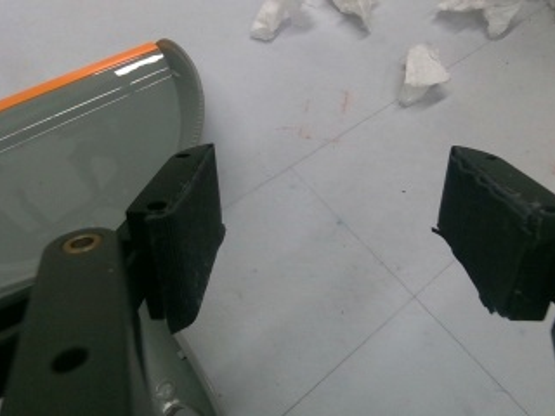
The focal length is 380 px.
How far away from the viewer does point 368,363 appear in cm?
15.1

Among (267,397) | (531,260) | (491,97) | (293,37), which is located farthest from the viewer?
(293,37)

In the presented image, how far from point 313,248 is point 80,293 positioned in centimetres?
12.4

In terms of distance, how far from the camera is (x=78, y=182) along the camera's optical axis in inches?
8.06

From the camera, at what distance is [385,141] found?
0.689 feet

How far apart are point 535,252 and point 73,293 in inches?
3.42

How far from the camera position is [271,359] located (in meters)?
0.154

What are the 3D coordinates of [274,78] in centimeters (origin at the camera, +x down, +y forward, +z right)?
(-8.3, 24.0, -0.1)

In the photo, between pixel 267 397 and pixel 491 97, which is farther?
pixel 491 97

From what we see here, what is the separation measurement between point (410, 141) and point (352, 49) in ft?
0.280

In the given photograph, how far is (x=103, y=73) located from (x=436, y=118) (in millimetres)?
206

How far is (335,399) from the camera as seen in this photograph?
0.145 m

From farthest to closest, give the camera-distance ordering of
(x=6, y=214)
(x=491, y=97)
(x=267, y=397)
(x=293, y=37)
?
(x=293, y=37), (x=491, y=97), (x=6, y=214), (x=267, y=397)

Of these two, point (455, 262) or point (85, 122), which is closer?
point (455, 262)

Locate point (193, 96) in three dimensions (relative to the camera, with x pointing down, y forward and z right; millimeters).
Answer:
(-63, 216, -47)

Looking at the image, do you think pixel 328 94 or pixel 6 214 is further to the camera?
pixel 328 94

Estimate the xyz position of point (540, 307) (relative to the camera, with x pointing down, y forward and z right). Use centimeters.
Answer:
(2.2, 7.8, 5.8)

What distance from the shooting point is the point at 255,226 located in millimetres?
187

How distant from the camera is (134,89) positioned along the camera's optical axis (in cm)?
23.7

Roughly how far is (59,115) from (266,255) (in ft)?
0.499

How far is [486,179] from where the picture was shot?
0.281 ft

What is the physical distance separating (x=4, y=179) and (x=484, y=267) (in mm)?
229

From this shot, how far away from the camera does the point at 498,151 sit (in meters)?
0.203
